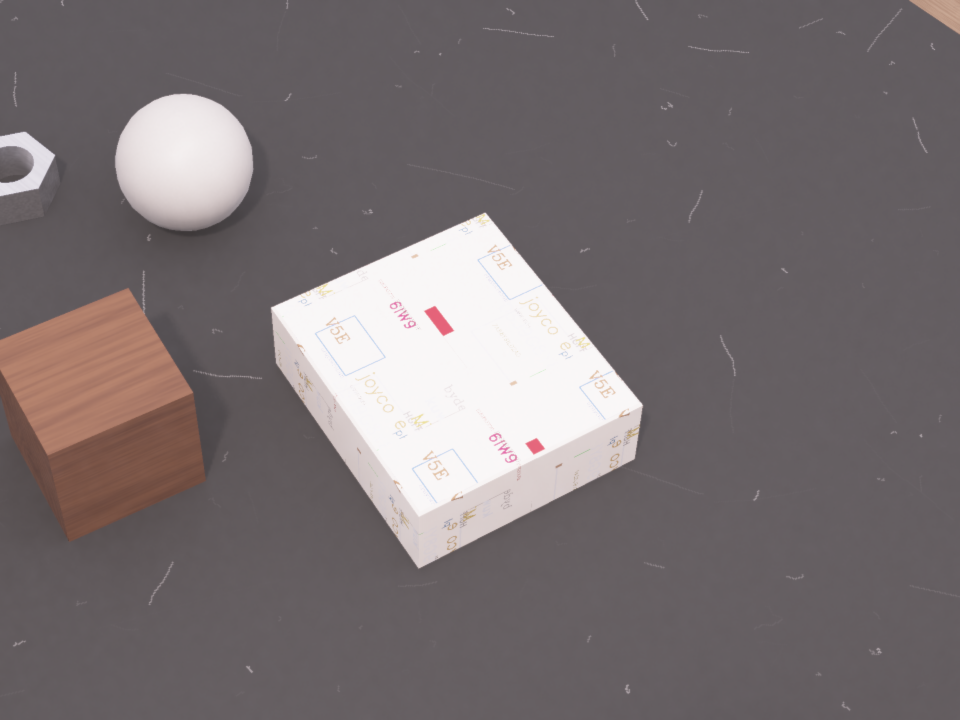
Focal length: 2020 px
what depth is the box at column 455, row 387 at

0.575 metres

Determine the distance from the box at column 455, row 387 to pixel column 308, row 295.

0.055 metres

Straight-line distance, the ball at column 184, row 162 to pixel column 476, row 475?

0.140 metres

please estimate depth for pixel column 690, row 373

0.615 metres

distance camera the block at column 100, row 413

0.548 metres

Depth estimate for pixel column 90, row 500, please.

0.564 metres

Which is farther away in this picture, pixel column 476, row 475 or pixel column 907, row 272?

Pixel column 907, row 272

